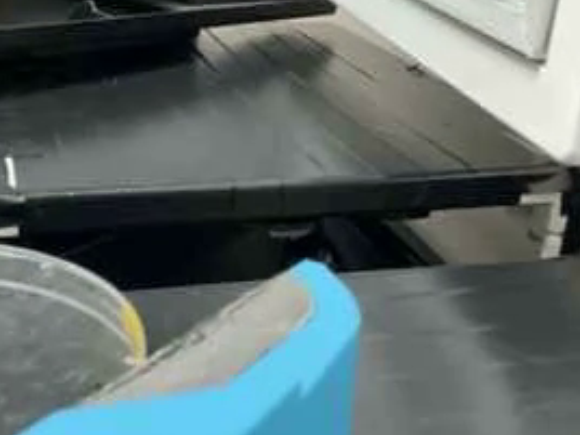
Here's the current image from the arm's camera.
**Question:** how far point (130, 189) from point (117, 172)
(in centimetres)
**Answer:** 1.6 centimeters.

**Question:** how far point (401, 291) from point (273, 42)
(in centimetres)
**Answer:** 28.3 centimeters.

**Question:** how far point (107, 169) from point (50, 50)
(in centimetres)
**Answer:** 10.5 centimeters.

**Question:** Tell me the distance from the viewpoint to point (204, 137). (in centimetres)
**Answer:** 34.7 centimeters.

